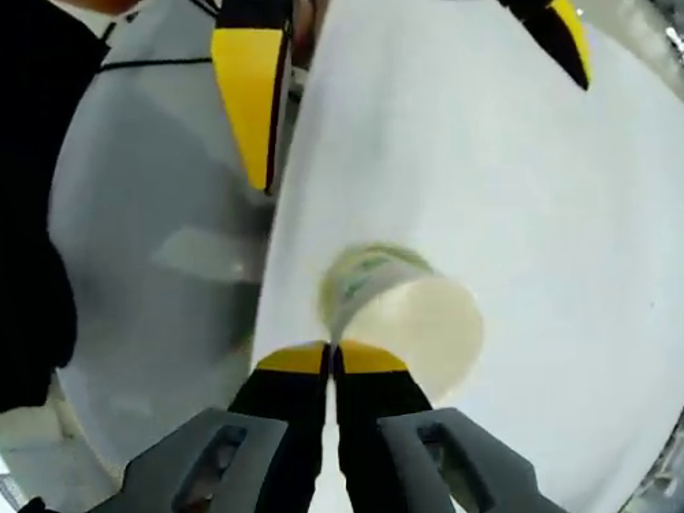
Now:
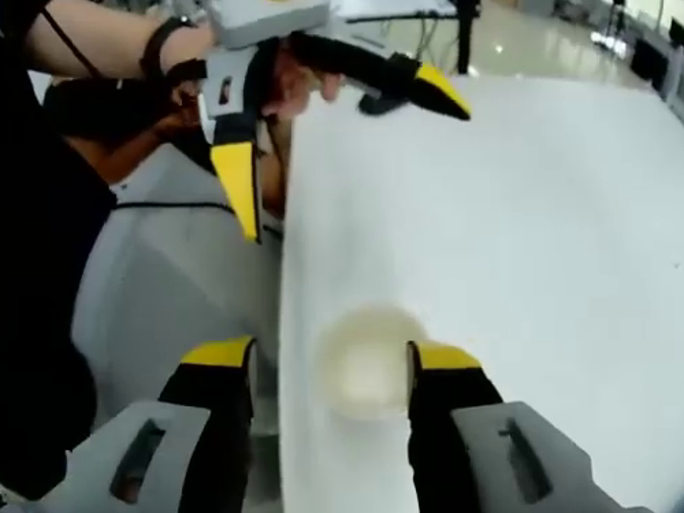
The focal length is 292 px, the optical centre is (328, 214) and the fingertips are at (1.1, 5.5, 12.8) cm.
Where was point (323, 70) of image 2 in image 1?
out of view
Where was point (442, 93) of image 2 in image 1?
[571, 41]
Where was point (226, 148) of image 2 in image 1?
[237, 32]
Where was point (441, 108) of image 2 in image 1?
[557, 55]
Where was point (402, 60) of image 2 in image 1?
out of view
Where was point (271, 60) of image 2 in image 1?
out of view
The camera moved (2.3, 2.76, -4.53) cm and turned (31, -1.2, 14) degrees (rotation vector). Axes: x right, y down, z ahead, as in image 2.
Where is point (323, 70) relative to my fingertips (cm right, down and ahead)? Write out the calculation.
In image 1: out of view, so can't triangulate
Depth by eye ≈ 19.5 cm
Right of the camera ≈ -0.4 cm
Down from the camera ≈ -10.5 cm
Offset = (right, down, depth) − fingertips = (-0.4, -10.5, 19.5) − (1.1, 5.5, 12.8) = (-1.5, -16.0, 6.7) cm
If I closed now, would that point be between the fingertips? no
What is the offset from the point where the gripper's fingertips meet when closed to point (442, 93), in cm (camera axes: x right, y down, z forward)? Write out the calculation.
In image 1: (571, 41)
Lens distortion: too large to triangulate
Depth by eye ≈ 17.1 cm
Right of the camera ≈ 7.5 cm
Down from the camera ≈ -8.0 cm
Offset = (right, down, depth) − fingertips = (7.5, -8.0, 17.1) − (1.1, 5.5, 12.8) = (6.4, -13.5, 4.3) cm
If I closed now, would that point be between the fingertips? no
